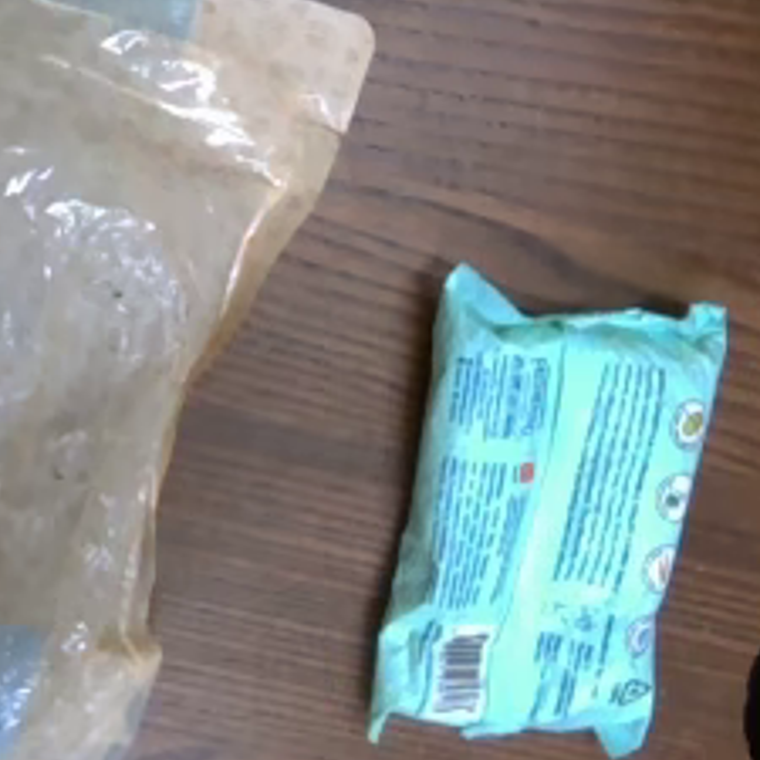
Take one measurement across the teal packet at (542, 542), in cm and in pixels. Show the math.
Real size ~ 11.7 cm
Opposite edges: (507, 735), (585, 313)
Size in pixels = sqrt((585 - 507)**2 + (735 - 313)**2) = 429 px
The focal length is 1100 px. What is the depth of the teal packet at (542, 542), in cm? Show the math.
Depth = focal length * real size / size in pixels = 1100 * 11.7 / 429 = 30.0 cm
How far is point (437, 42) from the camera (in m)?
0.292
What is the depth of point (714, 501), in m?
0.312
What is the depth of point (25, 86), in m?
0.252
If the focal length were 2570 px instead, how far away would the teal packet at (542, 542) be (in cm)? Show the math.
Depth = focal length * real size / size in pixels = 2570 * 11.7 / 429 = 70.1 cm
